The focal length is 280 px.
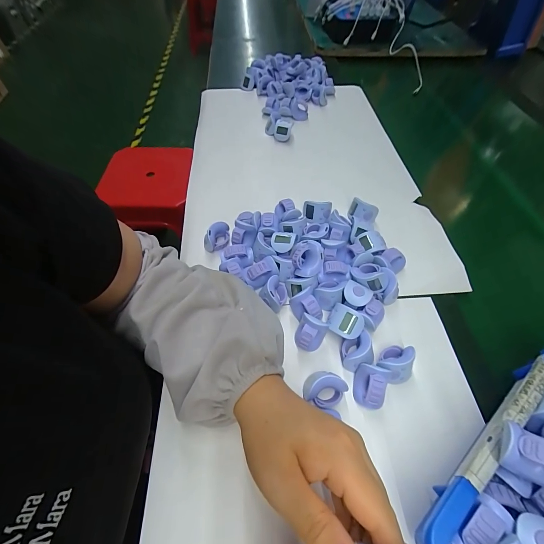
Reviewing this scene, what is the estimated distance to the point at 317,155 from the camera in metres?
0.692

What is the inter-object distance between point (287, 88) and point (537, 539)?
0.696m

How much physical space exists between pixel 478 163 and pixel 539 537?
1.700 meters

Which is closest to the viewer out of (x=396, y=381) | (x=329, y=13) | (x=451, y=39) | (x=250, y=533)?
(x=250, y=533)

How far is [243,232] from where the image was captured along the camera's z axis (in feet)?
1.171

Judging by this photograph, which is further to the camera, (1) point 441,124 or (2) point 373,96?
(1) point 441,124

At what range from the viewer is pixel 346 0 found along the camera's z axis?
0.750 metres

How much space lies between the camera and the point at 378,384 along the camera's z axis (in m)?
0.255

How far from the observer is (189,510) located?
231mm

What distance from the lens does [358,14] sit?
69.3cm

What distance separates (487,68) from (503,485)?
103.4 cm

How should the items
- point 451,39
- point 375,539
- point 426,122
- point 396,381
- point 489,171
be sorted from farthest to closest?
point 489,171, point 426,122, point 451,39, point 396,381, point 375,539

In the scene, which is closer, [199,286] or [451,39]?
[199,286]

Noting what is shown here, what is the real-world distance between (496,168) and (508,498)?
66.12 inches

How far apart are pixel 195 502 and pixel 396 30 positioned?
995 millimetres

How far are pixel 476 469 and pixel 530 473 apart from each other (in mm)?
34

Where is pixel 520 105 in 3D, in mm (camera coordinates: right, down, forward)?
(1033, -692, 1166)

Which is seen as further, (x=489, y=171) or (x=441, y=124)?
(x=489, y=171)

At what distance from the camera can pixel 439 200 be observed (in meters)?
1.701

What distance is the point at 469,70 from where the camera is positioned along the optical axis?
0.799 meters

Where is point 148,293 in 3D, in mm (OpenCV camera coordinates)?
(-116, 20, 262)

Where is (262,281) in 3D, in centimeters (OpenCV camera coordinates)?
(-1.2, 1.2, 34.2)

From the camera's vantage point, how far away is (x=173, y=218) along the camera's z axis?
85.0 cm
